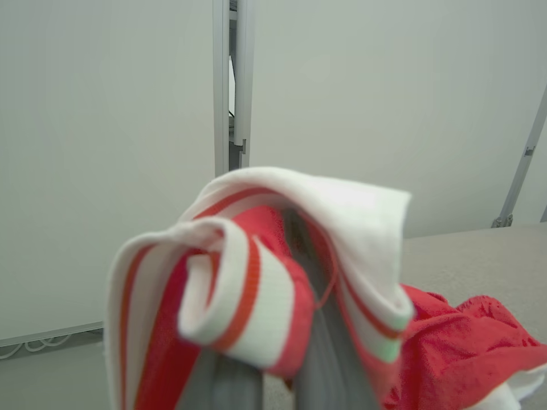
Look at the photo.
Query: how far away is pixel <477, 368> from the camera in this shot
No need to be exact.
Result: 0.17 metres.
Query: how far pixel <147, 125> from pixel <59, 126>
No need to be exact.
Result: 0.14 metres.
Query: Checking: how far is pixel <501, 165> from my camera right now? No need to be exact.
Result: 1.00 metres.
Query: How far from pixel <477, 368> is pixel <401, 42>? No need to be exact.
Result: 0.73 metres.
